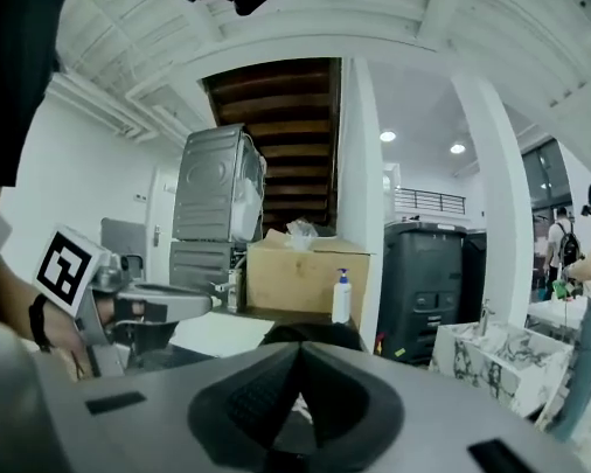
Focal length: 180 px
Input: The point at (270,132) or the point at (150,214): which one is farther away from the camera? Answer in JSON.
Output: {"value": "point at (150,214)"}
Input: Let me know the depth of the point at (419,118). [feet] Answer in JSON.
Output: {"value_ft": 6.9}
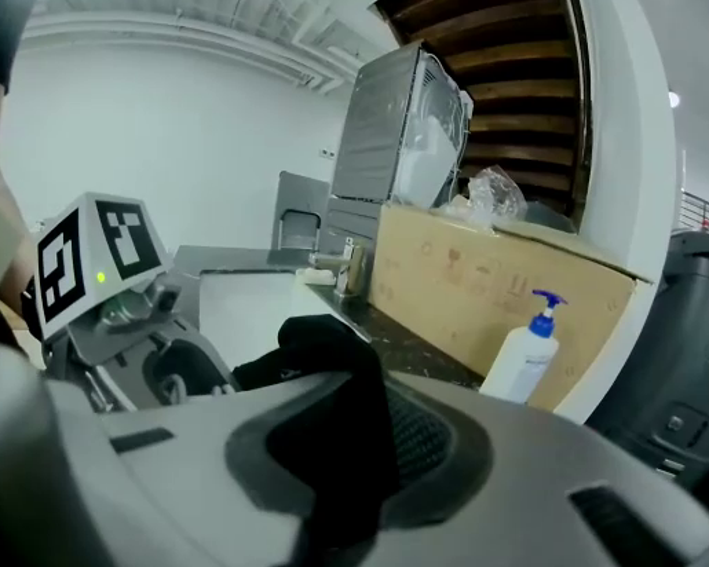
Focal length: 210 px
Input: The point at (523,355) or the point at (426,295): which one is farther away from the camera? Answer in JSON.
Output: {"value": "point at (426,295)"}
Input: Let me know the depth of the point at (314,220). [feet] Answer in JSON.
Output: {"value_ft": 8.3}
